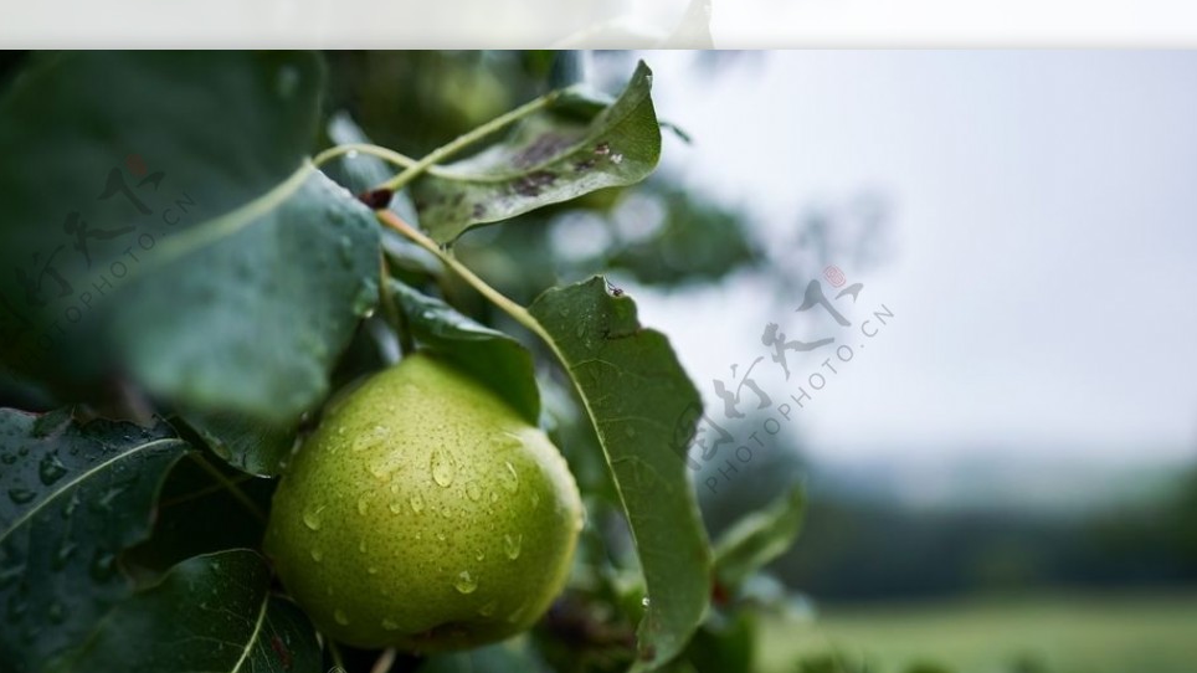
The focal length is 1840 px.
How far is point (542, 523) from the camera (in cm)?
40.4
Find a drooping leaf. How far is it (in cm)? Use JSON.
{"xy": [165, 236], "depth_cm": 36.2}
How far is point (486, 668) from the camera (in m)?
0.49
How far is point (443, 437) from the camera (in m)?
0.40
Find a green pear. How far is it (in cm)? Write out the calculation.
Pixel: (424, 514)
Opposite edges: (268, 527), (579, 503)
Size in the image = √((579 - 268)² + (527 - 503)²) = 312 px
Actual size ≈ 6.8 cm
Depth = focal length · actual size / size in the image = 1840 · 6.8 / 312 = 40.1 cm
